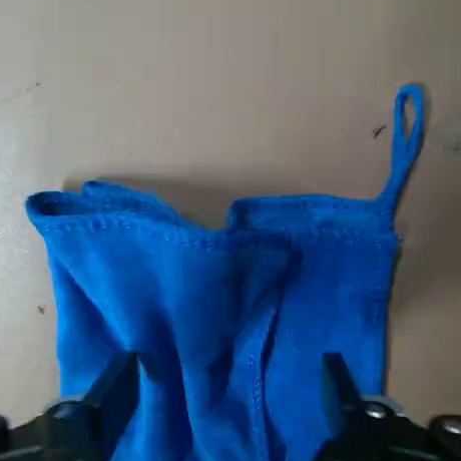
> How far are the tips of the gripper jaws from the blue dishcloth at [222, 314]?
23mm.
